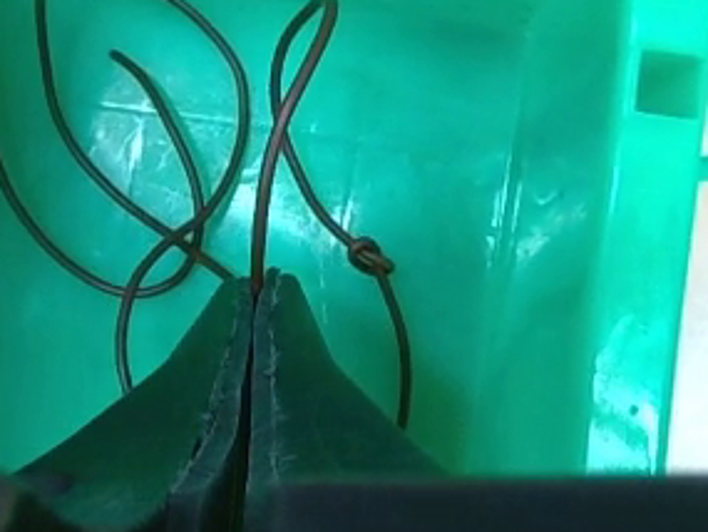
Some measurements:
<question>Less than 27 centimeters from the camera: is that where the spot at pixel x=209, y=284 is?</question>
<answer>yes</answer>
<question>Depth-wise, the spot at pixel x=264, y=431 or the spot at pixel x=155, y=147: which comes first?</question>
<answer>spot at pixel x=264, y=431</answer>
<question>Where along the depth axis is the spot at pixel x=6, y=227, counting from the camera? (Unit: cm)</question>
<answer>18.8</answer>
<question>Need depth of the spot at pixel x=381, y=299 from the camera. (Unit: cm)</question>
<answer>18.5</answer>
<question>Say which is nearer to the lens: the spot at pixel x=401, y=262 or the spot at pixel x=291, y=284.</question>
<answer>spot at pixel x=291, y=284</answer>
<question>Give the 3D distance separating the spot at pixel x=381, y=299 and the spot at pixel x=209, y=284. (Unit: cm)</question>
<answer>3.2</answer>
